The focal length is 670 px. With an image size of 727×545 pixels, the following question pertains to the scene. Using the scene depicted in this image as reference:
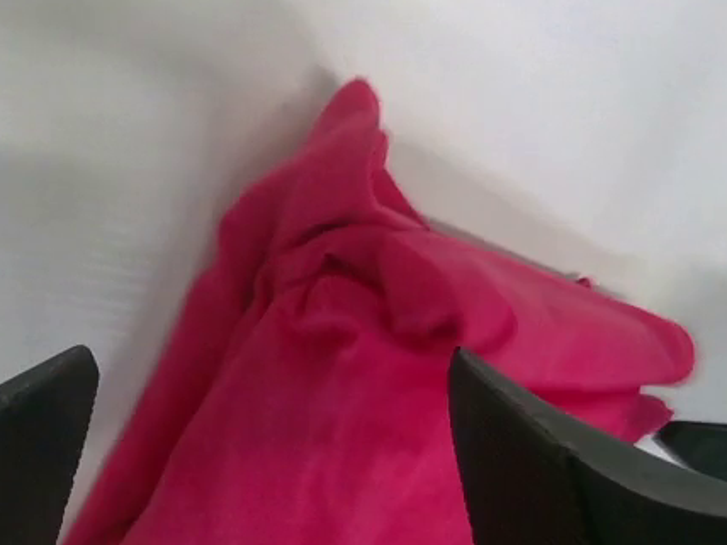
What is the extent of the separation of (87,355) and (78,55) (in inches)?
3.01

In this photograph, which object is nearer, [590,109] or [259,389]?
[259,389]

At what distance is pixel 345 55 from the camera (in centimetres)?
20.5

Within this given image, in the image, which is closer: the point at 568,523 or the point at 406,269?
the point at 568,523

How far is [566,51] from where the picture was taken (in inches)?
10.13

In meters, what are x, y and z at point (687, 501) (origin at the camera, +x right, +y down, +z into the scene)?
(0.033, 0.024, 0.072)

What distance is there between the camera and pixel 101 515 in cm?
20.1

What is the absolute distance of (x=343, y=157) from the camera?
7.64 inches

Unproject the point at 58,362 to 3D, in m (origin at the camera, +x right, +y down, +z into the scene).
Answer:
(-0.061, 0.018, 0.128)

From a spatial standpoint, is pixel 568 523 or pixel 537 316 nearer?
pixel 568 523

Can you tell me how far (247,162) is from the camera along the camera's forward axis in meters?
0.197

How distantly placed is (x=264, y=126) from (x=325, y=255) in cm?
4.2

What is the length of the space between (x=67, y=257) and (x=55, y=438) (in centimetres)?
6.8

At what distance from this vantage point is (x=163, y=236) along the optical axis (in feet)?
0.620

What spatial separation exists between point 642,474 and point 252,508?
15.3cm

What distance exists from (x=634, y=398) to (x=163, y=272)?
22.2 cm

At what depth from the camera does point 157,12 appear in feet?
0.555

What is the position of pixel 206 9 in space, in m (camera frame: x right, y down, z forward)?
(-0.042, -0.071, 0.176)

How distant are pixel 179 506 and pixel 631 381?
19.4cm

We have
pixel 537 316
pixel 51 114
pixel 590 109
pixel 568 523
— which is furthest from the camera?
pixel 590 109

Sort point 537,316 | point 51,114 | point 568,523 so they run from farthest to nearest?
1. point 537,316
2. point 51,114
3. point 568,523

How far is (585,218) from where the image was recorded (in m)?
0.295

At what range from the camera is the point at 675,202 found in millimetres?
330
